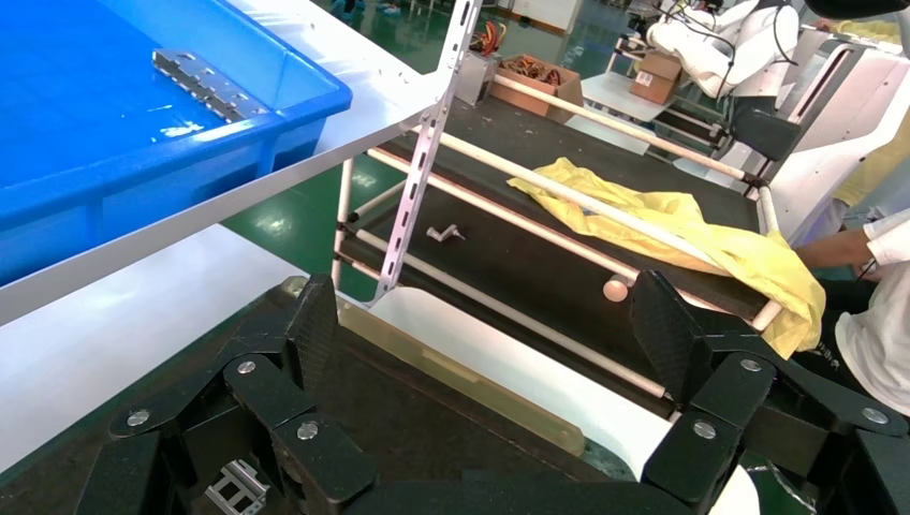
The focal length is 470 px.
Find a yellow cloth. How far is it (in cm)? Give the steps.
Location: (687, 225)
Opposite edges: (556, 160), (821, 319)
Apparent size = √((821 − 556)² + (319 − 160)²) = 309 px
True size ≈ 69.4 cm
Distance from the camera = focal length × true size ÷ apparent size = 470 × 69.4 ÷ 309 = 105.6 cm
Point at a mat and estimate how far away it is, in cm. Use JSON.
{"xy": [429, 430], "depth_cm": 52.6}
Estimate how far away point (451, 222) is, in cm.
160.1
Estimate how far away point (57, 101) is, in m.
0.332
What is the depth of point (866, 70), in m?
1.635
